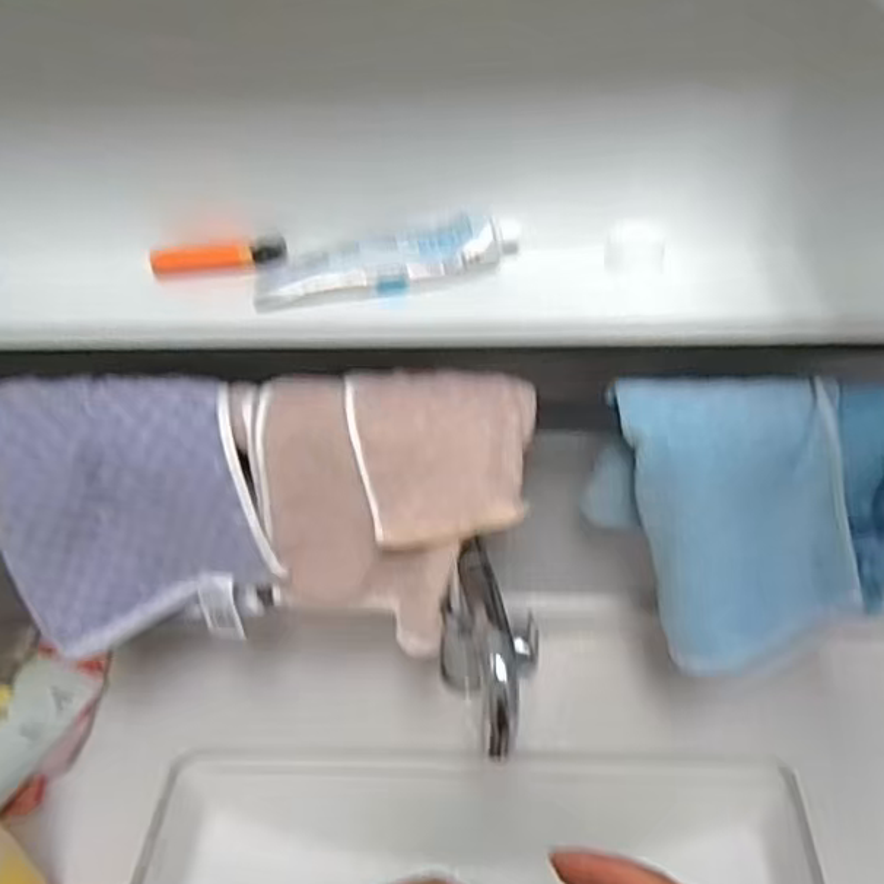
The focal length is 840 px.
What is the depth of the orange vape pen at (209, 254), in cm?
52.3
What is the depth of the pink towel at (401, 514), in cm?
54.5
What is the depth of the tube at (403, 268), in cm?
50.4
